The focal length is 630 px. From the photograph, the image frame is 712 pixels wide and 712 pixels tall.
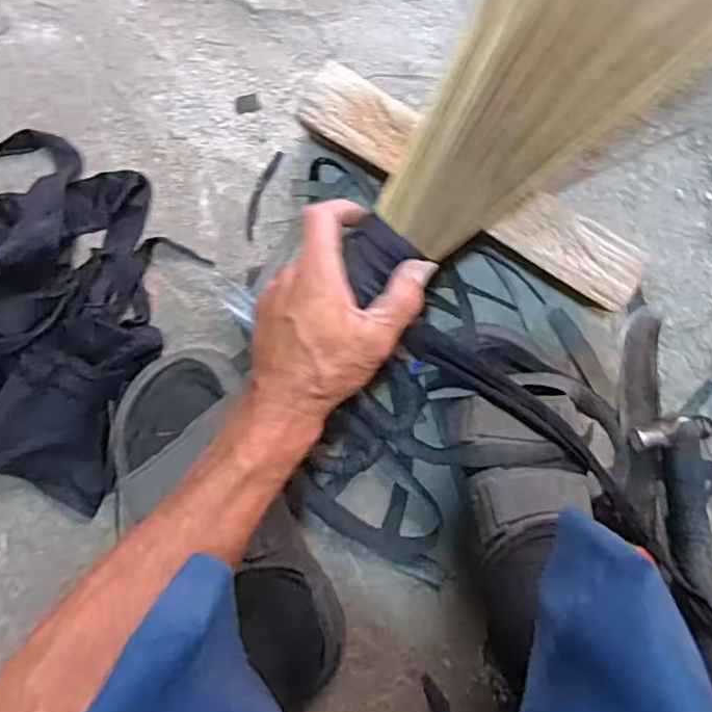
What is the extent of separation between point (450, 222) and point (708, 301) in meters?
0.294

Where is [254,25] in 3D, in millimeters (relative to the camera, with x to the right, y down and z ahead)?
(-94, -311, 554)

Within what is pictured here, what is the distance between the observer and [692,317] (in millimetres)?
557

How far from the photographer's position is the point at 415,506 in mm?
602

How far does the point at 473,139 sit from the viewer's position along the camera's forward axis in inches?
15.44

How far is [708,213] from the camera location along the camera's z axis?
53.3 cm

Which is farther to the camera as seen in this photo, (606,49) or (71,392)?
(71,392)

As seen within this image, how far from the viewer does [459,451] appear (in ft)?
1.743

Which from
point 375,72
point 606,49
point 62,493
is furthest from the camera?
point 62,493

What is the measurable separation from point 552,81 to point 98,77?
0.419m

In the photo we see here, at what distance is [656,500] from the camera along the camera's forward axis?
57.6 cm

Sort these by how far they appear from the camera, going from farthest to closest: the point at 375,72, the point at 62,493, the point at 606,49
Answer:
the point at 62,493 → the point at 375,72 → the point at 606,49

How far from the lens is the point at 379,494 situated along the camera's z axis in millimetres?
600

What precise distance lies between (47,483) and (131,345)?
140 mm

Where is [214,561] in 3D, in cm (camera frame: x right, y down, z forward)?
(-6.7, 9.6, 36.4)

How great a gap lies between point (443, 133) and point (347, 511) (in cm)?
34.2

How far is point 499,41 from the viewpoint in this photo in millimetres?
375

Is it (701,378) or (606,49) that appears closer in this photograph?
(606,49)

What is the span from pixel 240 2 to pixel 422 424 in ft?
1.383

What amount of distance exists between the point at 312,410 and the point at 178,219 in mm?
252

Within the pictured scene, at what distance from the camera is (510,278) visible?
561mm

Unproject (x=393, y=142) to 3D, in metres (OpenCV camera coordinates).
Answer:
(0.031, -0.172, 0.479)

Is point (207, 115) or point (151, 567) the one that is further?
point (207, 115)
